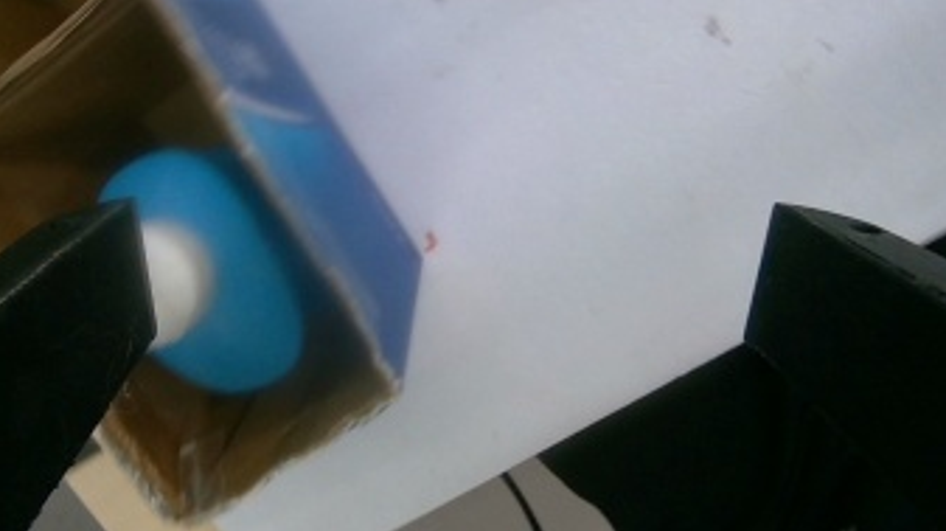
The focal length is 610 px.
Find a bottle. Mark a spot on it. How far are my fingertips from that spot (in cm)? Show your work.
Where the fingertips would meet: at (439, 240), depth: about 11.4 cm
Bottle: at (228, 296), depth: about 17.9 cm
Forward = object depth - fingertip depth = 17.9 - 11.4 = 6.5 cm
Right of the fingertips: about -5.6 cm
Down from the fingertips: about 2.1 cm
Distance = sqrt(forward^2 + right^2 + down^2) = sqrt(6.5^2 + (-5.6)^2 + 2.1^2) = 8.8 cm
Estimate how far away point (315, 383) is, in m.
0.243
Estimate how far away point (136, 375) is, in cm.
22.5
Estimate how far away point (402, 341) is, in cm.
21.6
